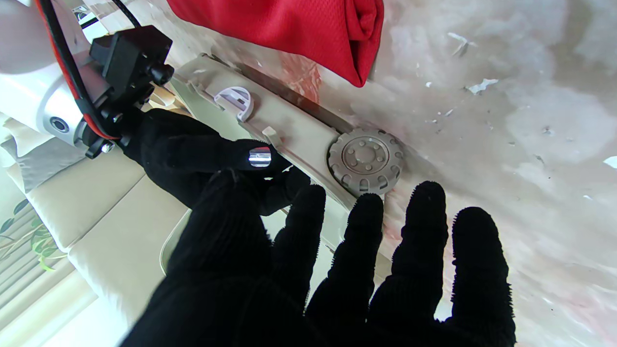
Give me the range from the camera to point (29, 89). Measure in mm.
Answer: About 181 millimeters.
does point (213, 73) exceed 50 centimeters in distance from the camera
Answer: No.
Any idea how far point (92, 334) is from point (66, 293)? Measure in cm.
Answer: About 9.0 centimeters.
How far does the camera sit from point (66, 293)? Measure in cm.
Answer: About 49.3 centimeters.
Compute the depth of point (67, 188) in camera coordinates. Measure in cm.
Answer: About 57.0 centimeters.
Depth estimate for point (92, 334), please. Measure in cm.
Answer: About 49.0 centimeters.
